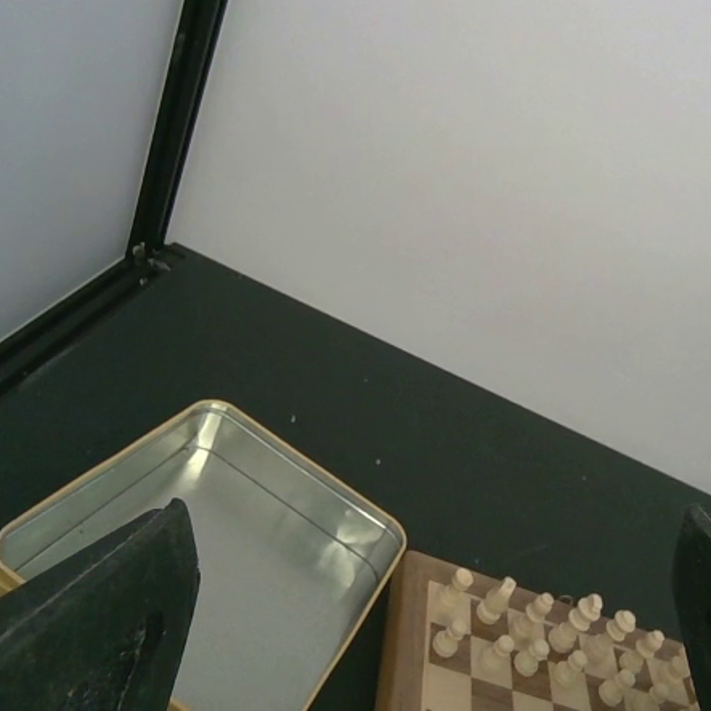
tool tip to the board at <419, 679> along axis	7 inches.
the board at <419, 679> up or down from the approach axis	Down.
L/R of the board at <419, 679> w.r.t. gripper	Left.
